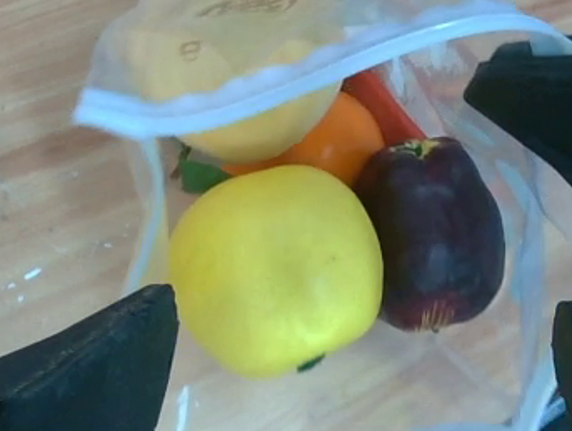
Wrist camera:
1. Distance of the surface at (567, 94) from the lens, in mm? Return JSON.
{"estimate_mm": 133}
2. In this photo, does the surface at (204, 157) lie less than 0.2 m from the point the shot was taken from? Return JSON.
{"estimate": false}
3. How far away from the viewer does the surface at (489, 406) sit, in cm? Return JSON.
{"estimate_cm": 42.2}
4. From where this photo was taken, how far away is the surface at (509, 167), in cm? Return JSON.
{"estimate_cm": 24.4}
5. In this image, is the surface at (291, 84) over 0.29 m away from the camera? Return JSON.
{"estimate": false}
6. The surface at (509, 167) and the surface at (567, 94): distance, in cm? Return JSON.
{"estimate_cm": 11.4}
